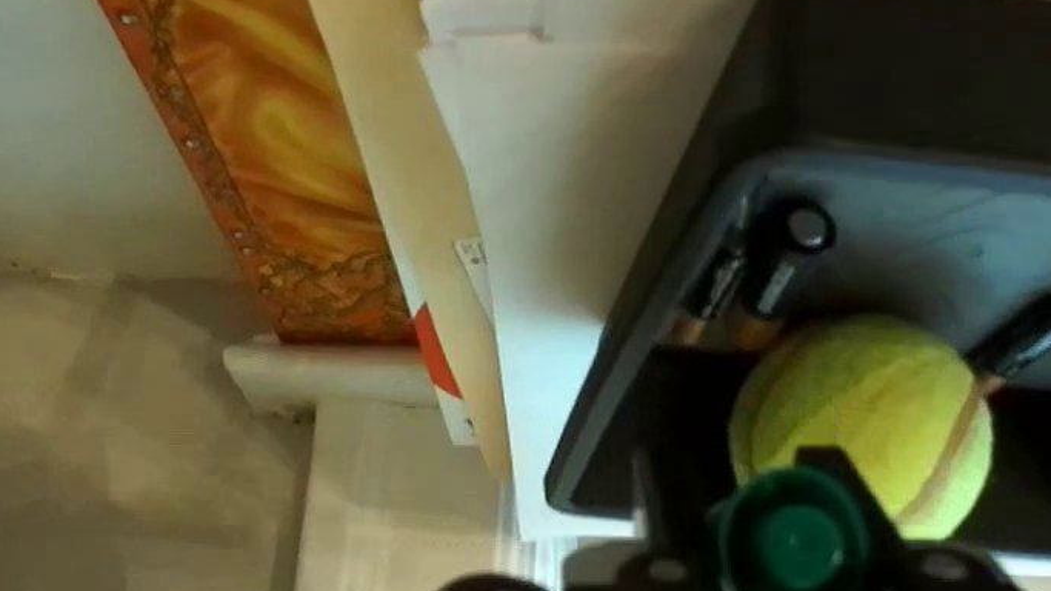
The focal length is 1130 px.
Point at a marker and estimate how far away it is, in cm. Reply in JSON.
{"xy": [796, 550], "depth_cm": 14.3}
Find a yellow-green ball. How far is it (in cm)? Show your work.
Position in the image: (879, 411)
Opposite edges: (746, 378), (991, 456)
Size in pixels = √((991 − 746)² + (456 − 378)²) = 257 px
Actual size ≈ 6.0 cm
Depth = focal length × actual size / size in pixels = 1130 × 6.0 / 257 = 26.4 cm
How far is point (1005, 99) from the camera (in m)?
0.172
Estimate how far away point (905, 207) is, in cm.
24.5
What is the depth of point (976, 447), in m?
0.268
